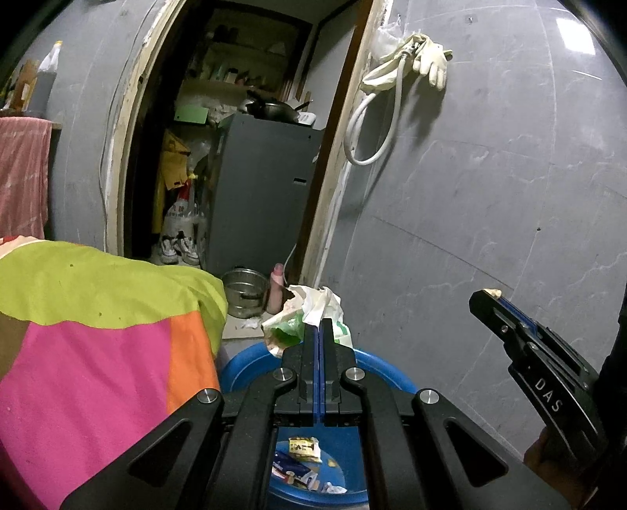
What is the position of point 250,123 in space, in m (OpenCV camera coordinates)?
(-0.278, -0.606, 0.879)

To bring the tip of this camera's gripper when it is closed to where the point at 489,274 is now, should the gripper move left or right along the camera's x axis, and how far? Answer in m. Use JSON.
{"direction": "right", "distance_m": 0.395}

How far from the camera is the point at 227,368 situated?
26.5 centimetres

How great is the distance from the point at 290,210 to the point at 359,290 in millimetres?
552

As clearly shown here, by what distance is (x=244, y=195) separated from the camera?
1.020 metres

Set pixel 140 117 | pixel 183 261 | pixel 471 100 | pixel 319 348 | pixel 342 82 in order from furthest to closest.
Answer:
1. pixel 183 261
2. pixel 342 82
3. pixel 140 117
4. pixel 471 100
5. pixel 319 348

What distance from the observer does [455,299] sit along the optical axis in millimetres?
519

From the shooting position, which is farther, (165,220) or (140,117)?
(165,220)

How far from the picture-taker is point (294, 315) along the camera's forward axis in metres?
0.135

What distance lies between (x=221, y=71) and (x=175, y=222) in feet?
4.077

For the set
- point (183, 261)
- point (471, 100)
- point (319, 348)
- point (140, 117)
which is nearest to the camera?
point (319, 348)

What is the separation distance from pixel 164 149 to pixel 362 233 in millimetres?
1294

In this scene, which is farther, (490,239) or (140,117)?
(140,117)

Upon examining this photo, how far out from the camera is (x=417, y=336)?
0.614m

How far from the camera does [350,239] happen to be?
35.45 inches

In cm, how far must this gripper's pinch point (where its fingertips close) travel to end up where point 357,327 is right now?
75.8

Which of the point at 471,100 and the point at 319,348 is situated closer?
the point at 319,348

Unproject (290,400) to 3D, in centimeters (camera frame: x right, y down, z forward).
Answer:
(-0.8, 4.5, 7.1)

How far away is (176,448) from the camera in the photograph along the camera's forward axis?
1.82 inches

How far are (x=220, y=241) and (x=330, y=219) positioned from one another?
1.772 ft

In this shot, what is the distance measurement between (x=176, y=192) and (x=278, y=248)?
84.9 cm

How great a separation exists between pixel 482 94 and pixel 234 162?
955mm

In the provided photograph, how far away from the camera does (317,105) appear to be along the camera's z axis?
1.272m

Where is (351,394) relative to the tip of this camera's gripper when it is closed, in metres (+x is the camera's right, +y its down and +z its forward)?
(0.013, 0.010, -0.057)

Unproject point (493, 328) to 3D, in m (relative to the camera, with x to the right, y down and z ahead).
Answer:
(0.113, 0.040, 0.118)

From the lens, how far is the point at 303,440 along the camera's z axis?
0.398m

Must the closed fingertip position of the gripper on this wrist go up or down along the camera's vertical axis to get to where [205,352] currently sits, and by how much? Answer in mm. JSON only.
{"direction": "down", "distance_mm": 25}
